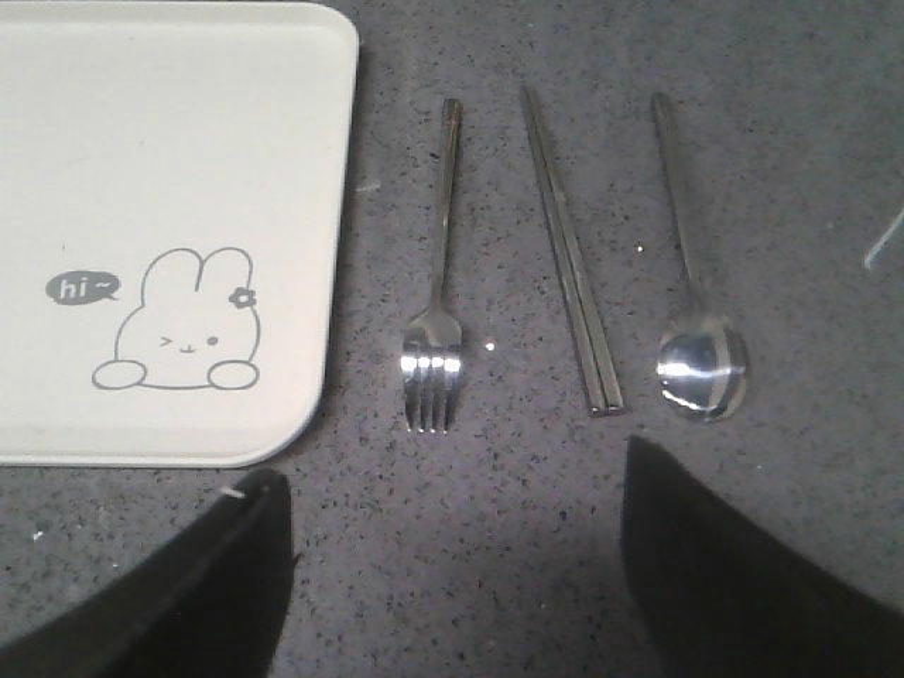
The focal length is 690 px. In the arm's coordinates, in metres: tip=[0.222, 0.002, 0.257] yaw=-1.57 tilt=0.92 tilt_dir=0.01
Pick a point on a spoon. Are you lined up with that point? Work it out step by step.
Spoon: pixel (695, 297)
Spot straight below the gripper: (469, 642)
Error right in the picture ≈ 0.103 m
Error up in the picture ≈ 0.139 m
Picture right, in the arm's axes = (cos(yaw), sin(yaw)) = (cos(-1.57), sin(-1.57)) = (0.001, -1.000)
Picture up, in the arm's axes = (-sin(yaw), cos(yaw)) = (1.000, 0.001)
Move = error right * picture right + error up * picture up = 0.103 * (0.001, -1.000) + 0.139 * (1.000, 0.001) = (0.139, -0.103) m
Target = tip + move = (0.222, 0.002) + (0.139, -0.103) = (0.361, -0.101) m
Length of the move = sqrt(0.139^2 + (-0.103)^2) = 0.173 m
Lined up (within 0.02 m)? 0.173 >= 0.02, so no
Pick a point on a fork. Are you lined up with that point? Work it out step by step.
Fork: pixel (439, 283)
Spot straight below the gripper: (469, 642)
Error right in the picture ≈ -0.010 m
Error up in the picture ≈ 0.146 m
Picture right, in the arm's axes = (cos(yaw), sin(yaw)) = (cos(-1.57), sin(-1.57)) = (0.001, -1.000)
Picture up, in the arm's axes = (-sin(yaw), cos(yaw)) = (1.000, 0.001)
Move = error right * picture right + error up * picture up = -0.010 * (0.001, -1.000) + 0.146 * (1.000, 0.001) = (0.146, 0.010) m
Target = tip + move = (0.222, 0.002) + (0.146, 0.010) = (0.368, 0.012) m
Length of the move = sqrt(0.146^2 + 0.010^2) = 0.146 m
Lined up (within 0.02 m)? 0.146 >= 0.02, so no
